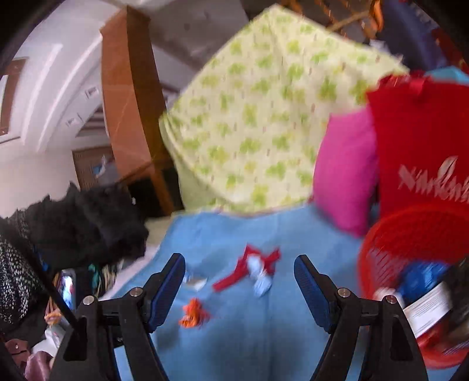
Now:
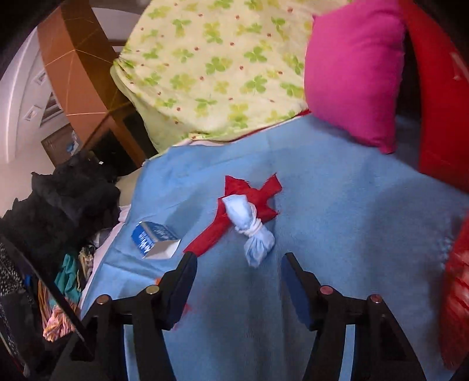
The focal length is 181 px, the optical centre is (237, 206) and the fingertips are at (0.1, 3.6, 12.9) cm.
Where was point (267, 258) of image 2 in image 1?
[266, 295]
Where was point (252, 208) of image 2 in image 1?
[263, 264]
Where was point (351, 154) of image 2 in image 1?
[334, 240]
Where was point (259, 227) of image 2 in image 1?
[264, 275]
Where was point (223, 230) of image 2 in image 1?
[240, 277]
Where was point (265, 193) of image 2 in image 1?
[270, 258]
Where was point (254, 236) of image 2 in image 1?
[261, 279]
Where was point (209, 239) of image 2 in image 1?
[229, 281]
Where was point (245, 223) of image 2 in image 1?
[256, 270]
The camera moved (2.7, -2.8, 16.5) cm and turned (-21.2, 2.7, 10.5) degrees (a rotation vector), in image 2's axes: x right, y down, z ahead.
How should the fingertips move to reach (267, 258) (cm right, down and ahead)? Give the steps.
Same point in image 1: (266, 295)
Lens distortion: too large to triangulate
Depth by eye ≈ 19.8 cm
Right of the camera ≈ 3.4 cm
Down from the camera ≈ 6.0 cm
From the fingertips = (right, down, depth) - fingertips = (3.4, 6.0, 19.8) - (0.1, 3.6, 12.9) = (3.3, 2.4, 6.9) cm
Is that point where the fingertips would close? no
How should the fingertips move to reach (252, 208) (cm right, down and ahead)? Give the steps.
Same point in image 1: (263, 264)
Lens distortion: too large to triangulate
Depth by eye ≈ 19.3 cm
Right of the camera = (x - centre x) * depth / focal length = (252 - 237) * 19.3 / 181 = 1.6 cm
Down from the camera = (y - centre y) * depth / focal length = (208 - 206) * 19.3 / 181 = 0.2 cm
From the fingertips = (right, down, depth) - fingertips = (1.6, 0.2, 19.3) - (0.1, 3.6, 12.9) = (1.5, -3.4, 6.4) cm
Is that point where the fingertips would close? no
